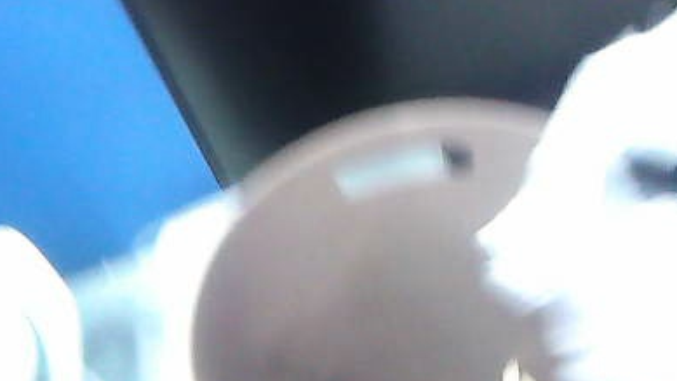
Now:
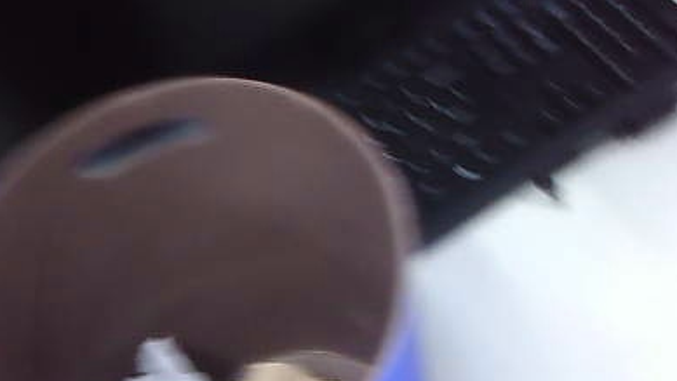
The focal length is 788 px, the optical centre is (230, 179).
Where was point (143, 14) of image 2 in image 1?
[407, 42]
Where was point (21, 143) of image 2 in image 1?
[260, 147]
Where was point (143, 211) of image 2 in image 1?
[384, 237]
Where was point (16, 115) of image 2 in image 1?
[263, 120]
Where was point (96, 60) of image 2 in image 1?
[350, 79]
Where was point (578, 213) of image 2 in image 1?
out of view
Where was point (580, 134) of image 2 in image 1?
out of view
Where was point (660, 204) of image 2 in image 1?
out of view
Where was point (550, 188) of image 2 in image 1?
out of view
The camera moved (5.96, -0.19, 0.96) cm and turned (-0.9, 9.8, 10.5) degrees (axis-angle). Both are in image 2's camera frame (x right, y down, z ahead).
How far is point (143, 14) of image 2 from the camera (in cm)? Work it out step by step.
In image 1: (407, 42)
Lens distortion: small
With the camera's turn undone = (407, 42) rotated by (0.9, -9.8, -10.5) degrees = (242, 15)
Shift in x = 242 - 143 = 99 px
Pixels from centre = 242 - 230 = 12 px
Depth = (focal length × move right - pixels from centre × move ahead) / shift = (788 × 5.96 - 12 × 0.96) / 99 = (4696.48 - 11.52) / 99 = 4684.96 / 99 = 47.3 cm
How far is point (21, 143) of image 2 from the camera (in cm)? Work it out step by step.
In image 1: (260, 147)
Lens distortion: small
With the camera's turn undone = (260, 147) rotated by (0.9, -9.8, -10.5) degrees = (118, 142)
Shift in x = 118 - 21 = 97 px
Pixels from centre = 118 - 230 = -112 px
Depth = (focal length × move right - pixels from centre × move ahead) / shift = (788 × 5.96 - (-112) × 0.96) / 97 = (4696.48 - (-107.52)) / 97 = 4804 / 97 = 49.5 cm
